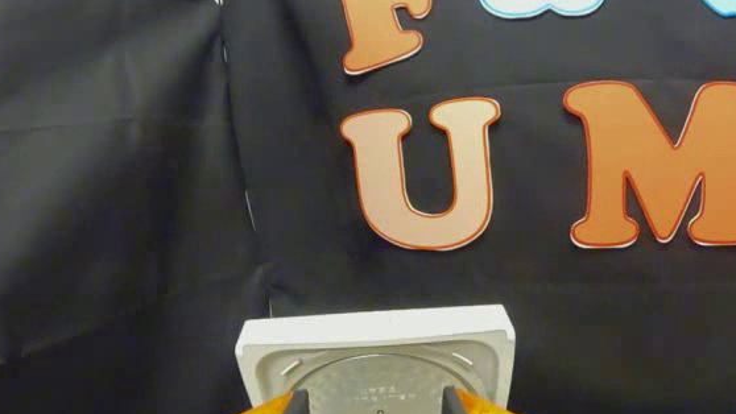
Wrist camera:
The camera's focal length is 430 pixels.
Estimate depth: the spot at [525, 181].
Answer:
Approximately 71.3 cm
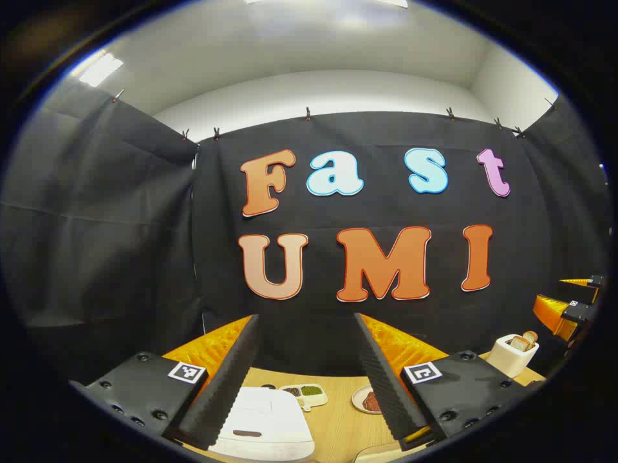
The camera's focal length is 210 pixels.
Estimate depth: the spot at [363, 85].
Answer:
Approximately 106.5 cm
